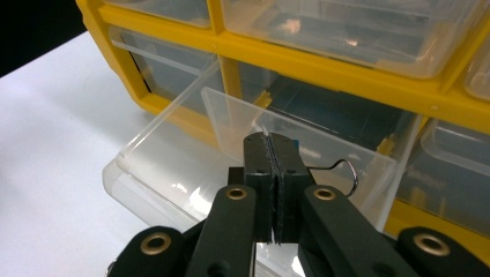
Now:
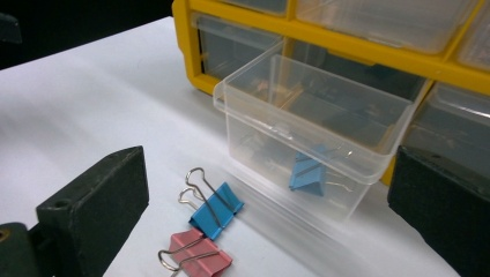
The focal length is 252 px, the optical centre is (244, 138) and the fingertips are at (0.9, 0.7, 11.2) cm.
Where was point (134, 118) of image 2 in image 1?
[75, 162]
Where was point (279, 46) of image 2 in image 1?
[213, 68]
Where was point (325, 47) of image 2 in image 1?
[273, 67]
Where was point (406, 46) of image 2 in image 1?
[384, 66]
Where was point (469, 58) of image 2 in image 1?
[484, 85]
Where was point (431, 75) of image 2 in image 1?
[425, 111]
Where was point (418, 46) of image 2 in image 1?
[402, 67]
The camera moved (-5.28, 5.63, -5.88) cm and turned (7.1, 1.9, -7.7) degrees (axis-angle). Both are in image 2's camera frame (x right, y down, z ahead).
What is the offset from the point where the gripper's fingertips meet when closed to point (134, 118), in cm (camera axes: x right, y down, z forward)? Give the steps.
In image 1: (75, 162)
Lens distortion: small
With the camera's turn undone = (75, 162) rotated by (-7.1, -1.9, 7.7) degrees = (56, 170)
Shift in x = 56 - 134 = -78 px
Pixels from centre = 56 - 244 = -188 px
Depth = (focal length * move right - pixels from centre * move ahead) / shift = (252 * (-5.28) - (-188) * (-5.88)) / (-78) = (-1330.56 - 1105.44) / (-78) = -2436 / (-78) = 31.2 cm
Right of the camera = (x - centre x) * depth / focal length = (134 - 244) * 31.2 / 252 = -13.6 cm
Down from the camera = (y - centre y) * depth / focal length = (118 - 138) * 31.2 / 252 = -2.5 cm
Offset = (right, down, depth) - fingertips = (-13.6, -2.5, 31.2) - (0.9, 0.7, 11.2) = (-14.5, -3.2, 20.0) cm
Between the fingers? no
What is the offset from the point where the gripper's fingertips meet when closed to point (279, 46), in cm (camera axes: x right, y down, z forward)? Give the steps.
In image 1: (213, 68)
Lens distortion: small
With the camera's turn undone = (213, 68) rotated by (-7.1, -1.9, 7.7) degrees = (213, 96)
Shift in x = 213 - 279 = -66 px
Pixels from centre = 213 - 244 = -31 px
Depth = (focal length * move right - pixels from centre * move ahead) / shift = (252 * (-5.28) - (-31) * (-5.88)) / (-66) = (-1330.56 - 182.28) / (-66) = -1512.84 / (-66) = 22.9 cm
Right of the camera = (x - centre x) * depth / focal length = (279 - 244) * 22.9 / 252 = 3.2 cm
Down from the camera = (y - centre y) * depth / focal length = (46 - 138) * 22.9 / 252 = -8.4 cm
Offset = (right, down, depth) - fingertips = (3.2, -8.4, 22.9) - (0.9, 0.7, 11.2) = (2.3, -9.1, 11.7) cm
Between the fingers? no
